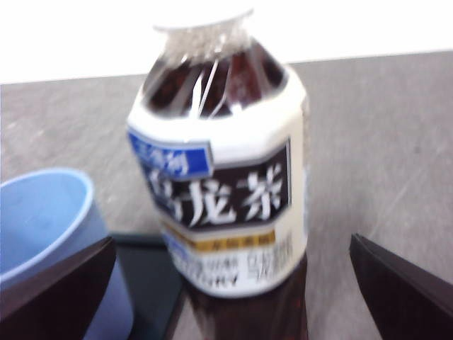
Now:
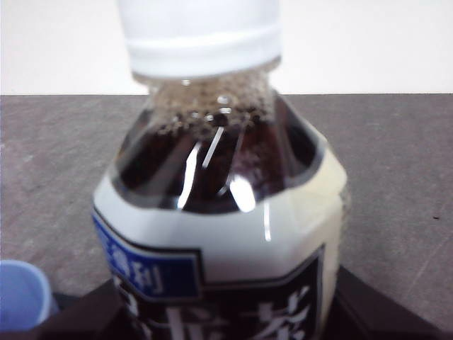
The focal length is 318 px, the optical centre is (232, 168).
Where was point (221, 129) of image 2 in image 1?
moved
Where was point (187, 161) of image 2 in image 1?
moved
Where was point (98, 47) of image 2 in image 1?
[96, 27]
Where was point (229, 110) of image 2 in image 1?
moved
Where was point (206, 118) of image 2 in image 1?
moved
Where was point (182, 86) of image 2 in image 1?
moved
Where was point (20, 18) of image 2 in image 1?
[21, 4]
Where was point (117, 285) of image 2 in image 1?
on the gripper
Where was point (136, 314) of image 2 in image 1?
on the gripper
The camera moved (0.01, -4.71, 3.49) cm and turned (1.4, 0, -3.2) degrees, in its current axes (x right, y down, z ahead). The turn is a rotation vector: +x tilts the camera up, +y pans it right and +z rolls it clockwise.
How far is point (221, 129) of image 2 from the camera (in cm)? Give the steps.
Same point in image 1: it moved, so can't triangulate
Depth ≈ 7.4 cm
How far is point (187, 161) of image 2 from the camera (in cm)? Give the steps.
Same point in image 1: it moved, so can't triangulate
Depth ≈ 6.9 cm
